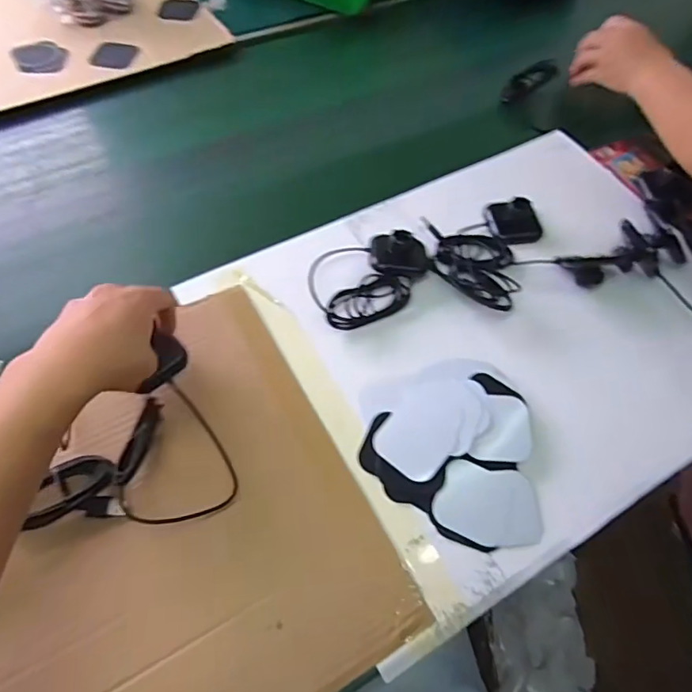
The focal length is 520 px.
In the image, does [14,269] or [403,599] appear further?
[14,269]

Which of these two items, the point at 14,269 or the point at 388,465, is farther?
the point at 14,269

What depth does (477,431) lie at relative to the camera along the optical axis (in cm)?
43.1

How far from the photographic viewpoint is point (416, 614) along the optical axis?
37.5 cm

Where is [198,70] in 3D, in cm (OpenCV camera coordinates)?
(-19.8, -36.9, 69.1)

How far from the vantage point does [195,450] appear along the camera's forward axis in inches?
16.62

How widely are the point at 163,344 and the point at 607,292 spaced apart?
437 mm

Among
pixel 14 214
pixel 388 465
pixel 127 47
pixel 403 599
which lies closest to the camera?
pixel 403 599

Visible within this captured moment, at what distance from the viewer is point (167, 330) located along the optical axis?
0.439 metres

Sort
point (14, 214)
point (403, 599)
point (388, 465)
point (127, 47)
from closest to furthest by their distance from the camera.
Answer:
1. point (403, 599)
2. point (388, 465)
3. point (14, 214)
4. point (127, 47)

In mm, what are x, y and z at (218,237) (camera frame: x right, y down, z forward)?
(-154, -131, 624)

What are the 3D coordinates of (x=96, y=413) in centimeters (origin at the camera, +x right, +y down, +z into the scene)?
(-20.9, 5.7, 43.1)

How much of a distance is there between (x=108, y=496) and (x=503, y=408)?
0.326 metres

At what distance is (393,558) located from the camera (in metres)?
0.393

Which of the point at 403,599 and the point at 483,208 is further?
the point at 483,208

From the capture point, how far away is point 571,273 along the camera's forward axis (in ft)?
1.741

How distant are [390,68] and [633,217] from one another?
1.395ft

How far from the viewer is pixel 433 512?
0.409m

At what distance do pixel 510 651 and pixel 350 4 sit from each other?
1.071m

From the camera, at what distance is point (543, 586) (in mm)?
958

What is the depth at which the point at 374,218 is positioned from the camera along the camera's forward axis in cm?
57.0

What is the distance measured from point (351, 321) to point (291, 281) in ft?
0.257

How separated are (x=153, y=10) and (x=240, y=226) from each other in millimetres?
401
